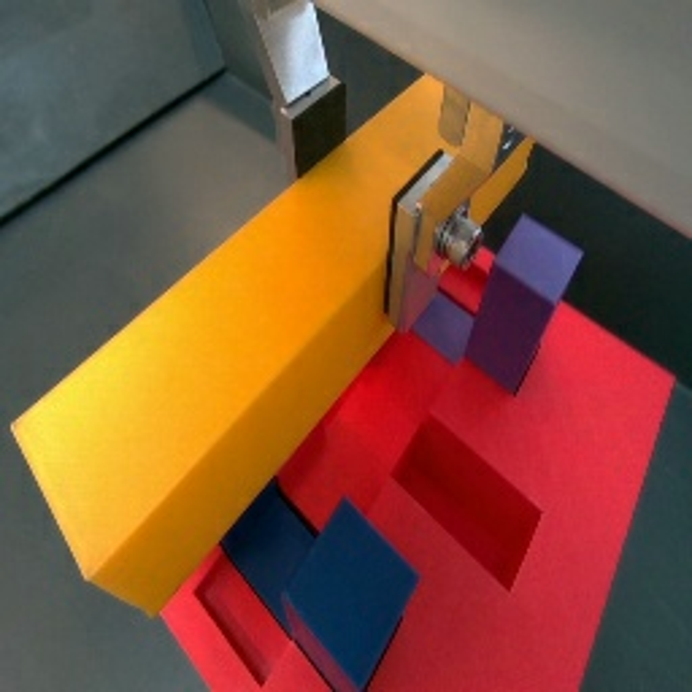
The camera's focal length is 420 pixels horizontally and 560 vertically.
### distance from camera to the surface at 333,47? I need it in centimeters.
34.5 cm

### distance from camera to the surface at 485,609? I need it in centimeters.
17.2 cm

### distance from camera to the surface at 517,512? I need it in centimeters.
20.5 cm

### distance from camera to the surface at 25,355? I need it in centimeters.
29.3 cm

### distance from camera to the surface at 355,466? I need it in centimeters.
21.1 cm

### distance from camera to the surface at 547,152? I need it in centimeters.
27.7 cm

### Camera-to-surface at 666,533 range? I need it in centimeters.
24.1 cm

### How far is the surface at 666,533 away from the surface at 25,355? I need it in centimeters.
41.8 cm

